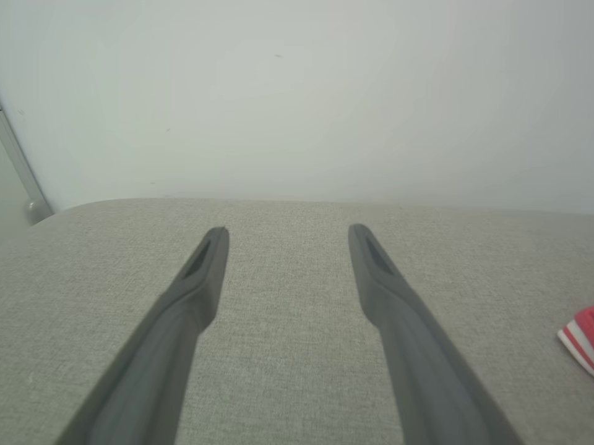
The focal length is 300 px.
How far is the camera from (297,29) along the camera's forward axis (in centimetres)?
43.7

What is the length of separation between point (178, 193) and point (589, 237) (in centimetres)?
64.0

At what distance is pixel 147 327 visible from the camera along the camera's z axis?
69 mm

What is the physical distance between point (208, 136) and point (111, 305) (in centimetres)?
37.7

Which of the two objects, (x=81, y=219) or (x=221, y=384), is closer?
(x=221, y=384)

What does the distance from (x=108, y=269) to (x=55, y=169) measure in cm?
51.5

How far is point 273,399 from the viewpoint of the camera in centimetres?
17.3

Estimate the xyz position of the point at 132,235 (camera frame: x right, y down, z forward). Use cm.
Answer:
(-17.8, 1.3, 33.1)

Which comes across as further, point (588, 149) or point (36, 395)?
point (588, 149)

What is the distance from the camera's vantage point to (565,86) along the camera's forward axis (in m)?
0.426

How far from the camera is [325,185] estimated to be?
0.564 meters

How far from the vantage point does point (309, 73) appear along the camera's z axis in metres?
0.466

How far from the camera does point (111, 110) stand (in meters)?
0.543

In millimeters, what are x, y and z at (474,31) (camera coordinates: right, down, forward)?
(253, -273, 406)

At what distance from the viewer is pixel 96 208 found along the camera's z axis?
0.412 m

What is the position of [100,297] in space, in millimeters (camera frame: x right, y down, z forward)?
(-159, 61, 247)

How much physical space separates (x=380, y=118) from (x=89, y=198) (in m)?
0.630

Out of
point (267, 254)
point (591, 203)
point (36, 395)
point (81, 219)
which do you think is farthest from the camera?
point (591, 203)

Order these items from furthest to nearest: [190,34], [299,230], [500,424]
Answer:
[190,34], [299,230], [500,424]

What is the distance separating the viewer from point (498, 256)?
0.272 meters

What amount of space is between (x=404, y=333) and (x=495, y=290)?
21.8 centimetres

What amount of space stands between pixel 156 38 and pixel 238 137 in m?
0.197

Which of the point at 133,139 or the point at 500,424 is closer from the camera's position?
the point at 500,424
